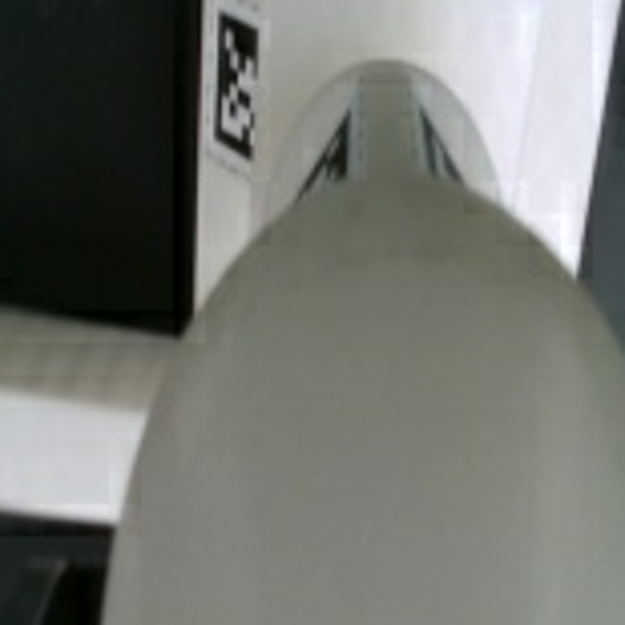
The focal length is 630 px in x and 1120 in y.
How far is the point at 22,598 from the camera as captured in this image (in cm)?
9.0

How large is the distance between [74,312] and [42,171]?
0.026 m

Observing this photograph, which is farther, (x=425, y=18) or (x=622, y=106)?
(x=622, y=106)

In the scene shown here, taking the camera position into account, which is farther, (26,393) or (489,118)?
(26,393)

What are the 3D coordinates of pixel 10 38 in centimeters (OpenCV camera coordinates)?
(-8.5, -4.3, 18.2)

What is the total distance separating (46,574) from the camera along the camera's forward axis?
3.63 inches

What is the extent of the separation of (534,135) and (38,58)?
0.449 feet

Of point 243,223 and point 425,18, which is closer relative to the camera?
point 425,18

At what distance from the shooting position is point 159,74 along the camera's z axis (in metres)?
0.184

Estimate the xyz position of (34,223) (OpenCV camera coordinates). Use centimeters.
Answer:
(-8.2, -1.5, 19.3)

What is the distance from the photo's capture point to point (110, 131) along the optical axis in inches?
7.39

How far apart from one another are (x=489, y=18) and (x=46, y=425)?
126 mm

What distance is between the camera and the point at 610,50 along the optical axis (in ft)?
0.502

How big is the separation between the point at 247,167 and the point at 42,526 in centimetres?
10.3

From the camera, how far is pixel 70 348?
174 millimetres

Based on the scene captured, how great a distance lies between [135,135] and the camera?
18.8cm

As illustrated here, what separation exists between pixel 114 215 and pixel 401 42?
105 millimetres

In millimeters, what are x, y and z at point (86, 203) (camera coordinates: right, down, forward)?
(-67, -18, 192)

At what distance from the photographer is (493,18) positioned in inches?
4.81

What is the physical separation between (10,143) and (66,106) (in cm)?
1.8

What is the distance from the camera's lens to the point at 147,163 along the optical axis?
190 millimetres
